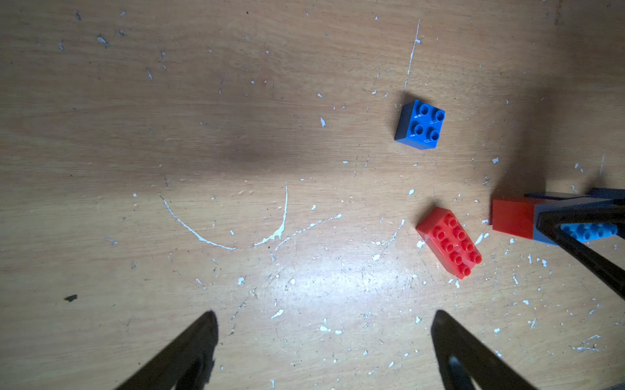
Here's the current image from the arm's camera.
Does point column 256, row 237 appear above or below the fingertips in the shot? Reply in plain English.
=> In the shot, point column 256, row 237 is above the fingertips.
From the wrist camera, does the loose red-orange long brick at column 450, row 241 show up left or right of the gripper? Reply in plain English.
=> The lateral correction needed for the loose red-orange long brick at column 450, row 241 is to the right.
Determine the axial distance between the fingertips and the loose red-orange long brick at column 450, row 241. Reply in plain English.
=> Only counting the approach direction, the loose red-orange long brick at column 450, row 241 is forward of the fingertip plane by 10.7 centimeters.
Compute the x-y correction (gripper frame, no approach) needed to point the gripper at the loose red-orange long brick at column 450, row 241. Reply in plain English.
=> The alignment correction needed for the loose red-orange long brick at column 450, row 241 in the gripper's frame is 12.9 centimeters to the right and 4.5 centimeters down.
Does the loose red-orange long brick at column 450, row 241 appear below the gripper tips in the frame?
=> No.
